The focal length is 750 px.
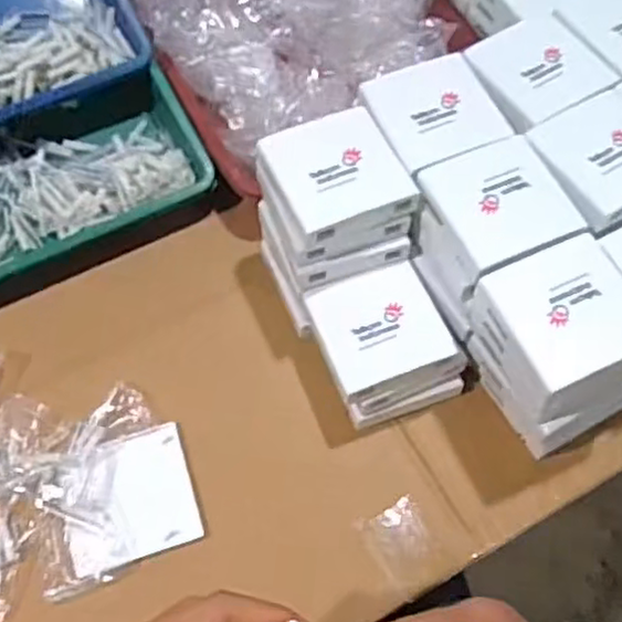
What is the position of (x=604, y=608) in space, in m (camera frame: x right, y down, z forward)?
(0.470, 0.476, 1.189)

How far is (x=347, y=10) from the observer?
68.1 centimetres

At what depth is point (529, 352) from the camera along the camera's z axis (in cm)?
45.2

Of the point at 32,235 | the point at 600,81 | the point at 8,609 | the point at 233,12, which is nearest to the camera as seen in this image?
the point at 8,609

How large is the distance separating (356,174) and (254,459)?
0.214 metres

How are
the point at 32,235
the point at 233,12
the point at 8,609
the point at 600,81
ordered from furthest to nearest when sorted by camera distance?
the point at 233,12
the point at 32,235
the point at 600,81
the point at 8,609

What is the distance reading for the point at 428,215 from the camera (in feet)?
1.703

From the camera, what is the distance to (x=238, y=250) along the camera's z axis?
2.042ft

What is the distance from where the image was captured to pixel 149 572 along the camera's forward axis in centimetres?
50.3

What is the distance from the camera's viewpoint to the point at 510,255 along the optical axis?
48.4 centimetres

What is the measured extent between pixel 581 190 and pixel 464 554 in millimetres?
263

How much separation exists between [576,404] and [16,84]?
1.651 feet

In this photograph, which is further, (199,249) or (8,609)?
(199,249)

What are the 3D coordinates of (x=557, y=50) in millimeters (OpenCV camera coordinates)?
(186, -197, 561)

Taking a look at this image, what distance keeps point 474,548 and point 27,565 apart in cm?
30.3

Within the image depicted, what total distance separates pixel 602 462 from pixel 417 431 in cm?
14.0

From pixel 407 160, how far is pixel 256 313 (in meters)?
0.175

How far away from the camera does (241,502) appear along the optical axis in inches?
20.64

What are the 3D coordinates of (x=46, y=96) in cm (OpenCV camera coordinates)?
(-21.8, -17.7, 62.6)

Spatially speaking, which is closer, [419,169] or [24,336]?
[419,169]

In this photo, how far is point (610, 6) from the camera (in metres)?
0.588

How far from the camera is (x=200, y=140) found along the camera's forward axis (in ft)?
2.054

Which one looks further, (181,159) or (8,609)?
(181,159)
